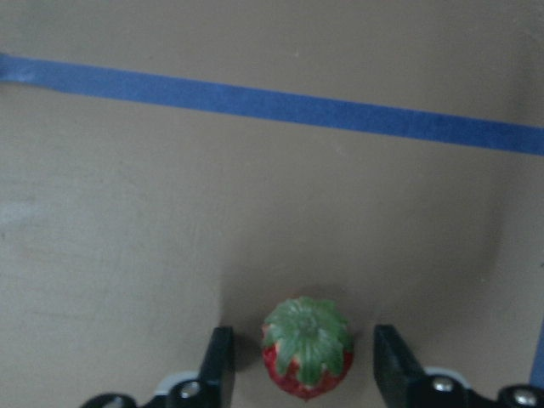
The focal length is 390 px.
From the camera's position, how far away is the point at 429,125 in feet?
0.468

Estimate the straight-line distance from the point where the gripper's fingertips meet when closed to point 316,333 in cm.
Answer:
3.4

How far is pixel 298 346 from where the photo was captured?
0.128m

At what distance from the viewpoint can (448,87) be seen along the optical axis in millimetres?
141

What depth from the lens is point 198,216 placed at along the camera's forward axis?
0.472 ft

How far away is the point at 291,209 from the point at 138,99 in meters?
0.066

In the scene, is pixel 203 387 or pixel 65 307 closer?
pixel 203 387

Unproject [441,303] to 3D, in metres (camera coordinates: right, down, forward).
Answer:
(0.065, 0.038, 0.152)

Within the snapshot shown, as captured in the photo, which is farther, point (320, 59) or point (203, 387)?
point (320, 59)

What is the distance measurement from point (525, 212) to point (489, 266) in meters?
0.024

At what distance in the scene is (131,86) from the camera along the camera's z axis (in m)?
0.137

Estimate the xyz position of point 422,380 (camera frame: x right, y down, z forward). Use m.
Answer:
(0.043, 0.051, 0.114)

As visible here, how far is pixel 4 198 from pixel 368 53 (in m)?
0.139

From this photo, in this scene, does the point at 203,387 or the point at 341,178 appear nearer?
the point at 203,387

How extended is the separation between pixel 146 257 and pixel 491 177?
0.131 m

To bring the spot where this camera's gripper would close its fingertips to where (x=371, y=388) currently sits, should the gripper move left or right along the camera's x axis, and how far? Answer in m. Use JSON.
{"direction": "right", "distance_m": 0.027}

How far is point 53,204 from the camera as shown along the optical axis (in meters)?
0.141

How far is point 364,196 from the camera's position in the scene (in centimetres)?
14.5

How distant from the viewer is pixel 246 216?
5.70 inches

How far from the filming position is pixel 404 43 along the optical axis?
13.8 centimetres

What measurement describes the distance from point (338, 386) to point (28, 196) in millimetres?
137

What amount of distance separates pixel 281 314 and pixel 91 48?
112 mm

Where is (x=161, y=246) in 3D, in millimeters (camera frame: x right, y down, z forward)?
(-41, 15, 145)

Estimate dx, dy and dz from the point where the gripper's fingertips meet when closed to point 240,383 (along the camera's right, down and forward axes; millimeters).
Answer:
(-25, 12, -6)
